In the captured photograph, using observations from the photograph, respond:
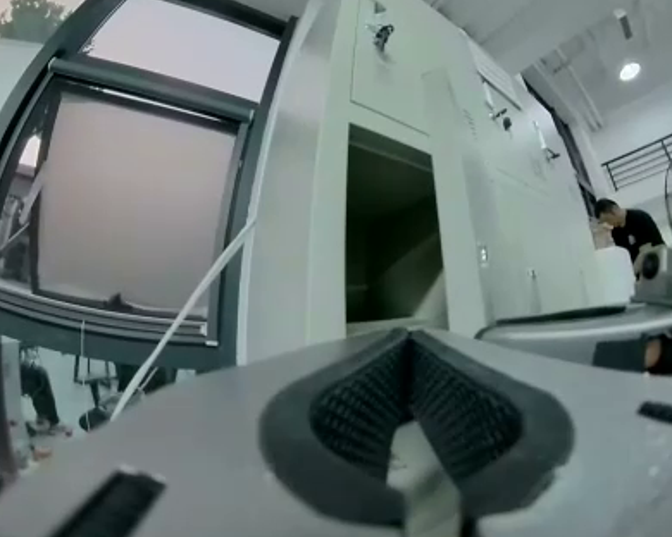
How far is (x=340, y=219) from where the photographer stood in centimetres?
22.3

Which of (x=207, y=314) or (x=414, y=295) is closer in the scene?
(x=414, y=295)

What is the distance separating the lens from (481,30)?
1.044 meters

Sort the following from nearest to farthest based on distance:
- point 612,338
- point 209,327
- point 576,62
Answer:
point 612,338 < point 209,327 < point 576,62

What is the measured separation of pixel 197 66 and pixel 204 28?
259mm

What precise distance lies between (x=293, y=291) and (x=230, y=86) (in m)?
1.115

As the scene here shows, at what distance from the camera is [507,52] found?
38.71 inches

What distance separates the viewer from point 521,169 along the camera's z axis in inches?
15.92

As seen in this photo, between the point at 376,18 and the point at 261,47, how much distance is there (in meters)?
1.077

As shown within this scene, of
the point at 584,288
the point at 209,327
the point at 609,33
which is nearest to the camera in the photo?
the point at 584,288

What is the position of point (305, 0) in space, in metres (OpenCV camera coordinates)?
(-0.247, -1.245, 0.874)

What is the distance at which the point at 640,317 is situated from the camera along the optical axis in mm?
67

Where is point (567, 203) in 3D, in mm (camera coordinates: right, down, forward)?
(619, -146, 508)

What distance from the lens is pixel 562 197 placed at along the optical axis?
0.498 meters

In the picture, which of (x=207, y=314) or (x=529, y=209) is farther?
(x=207, y=314)

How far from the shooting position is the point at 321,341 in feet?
0.663

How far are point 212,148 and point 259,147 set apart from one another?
7.25 inches

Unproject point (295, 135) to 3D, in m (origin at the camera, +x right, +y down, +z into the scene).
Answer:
(-0.063, -0.176, 0.331)

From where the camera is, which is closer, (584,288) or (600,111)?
(584,288)

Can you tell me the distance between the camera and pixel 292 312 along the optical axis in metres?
0.243

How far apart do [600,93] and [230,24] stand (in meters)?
5.987

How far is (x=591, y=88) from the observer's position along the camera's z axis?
2.454 meters

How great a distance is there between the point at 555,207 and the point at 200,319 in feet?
3.332
